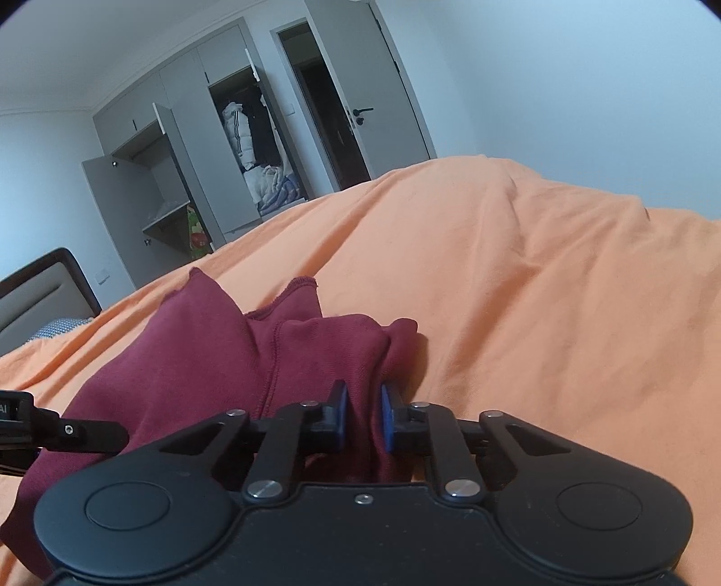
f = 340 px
Q1. How far does the camera sit from the open wardrobe @ (243, 149)?
1) 0.26 m
2) 1.18 m
3) 0.56 m
4) 2.49 m
A1. 4)

Q2. is the orange sheet @ (540, 293) more distant from the lens than the door @ (379, 90)
1) Yes
2) No
A2. 2)

Q3. Tell me the distance from the viewpoint to pixel (115, 389).
1) 0.27 m
2) 0.15 m
A3. 2)

Q4. Range to pixel (127, 77)?
1) 1.96 m
2) 1.14 m
A4. 1)

